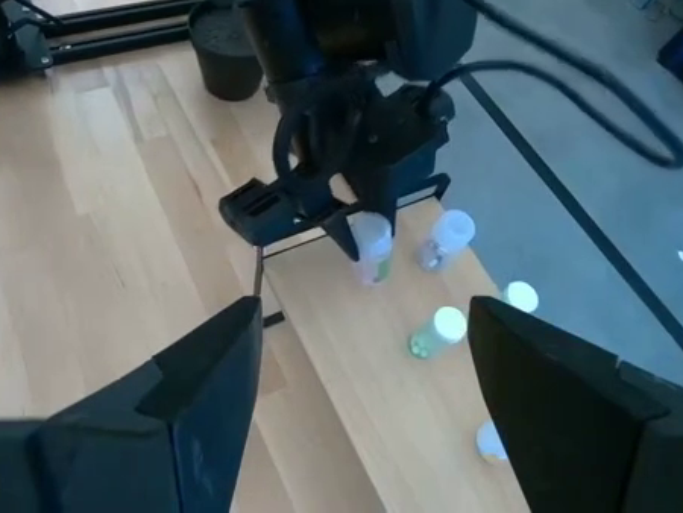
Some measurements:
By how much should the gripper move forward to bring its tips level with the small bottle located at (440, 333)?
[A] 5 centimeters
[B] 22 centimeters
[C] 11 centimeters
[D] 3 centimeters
B
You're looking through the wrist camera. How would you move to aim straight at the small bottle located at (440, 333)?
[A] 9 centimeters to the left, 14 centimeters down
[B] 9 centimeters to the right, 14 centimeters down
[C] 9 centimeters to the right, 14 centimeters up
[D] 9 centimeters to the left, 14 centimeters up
B
